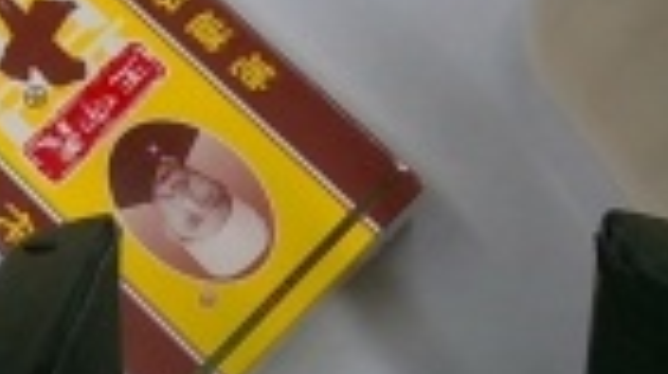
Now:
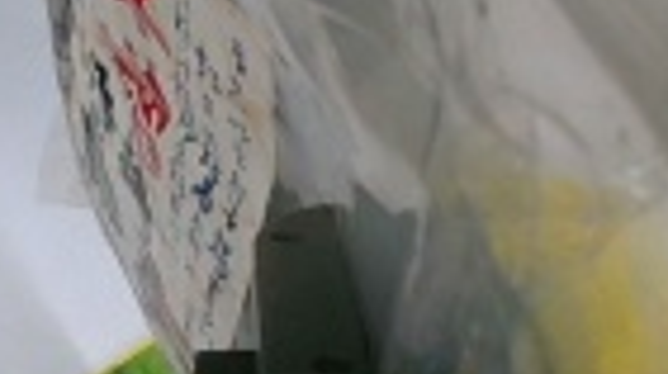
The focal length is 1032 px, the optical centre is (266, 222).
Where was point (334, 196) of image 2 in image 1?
out of view
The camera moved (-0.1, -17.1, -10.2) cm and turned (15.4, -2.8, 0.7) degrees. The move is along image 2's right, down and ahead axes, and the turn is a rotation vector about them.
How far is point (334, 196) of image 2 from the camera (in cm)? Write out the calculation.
Same point in image 1: out of view, so can't triangulate
Depth ≈ 10.0 cm
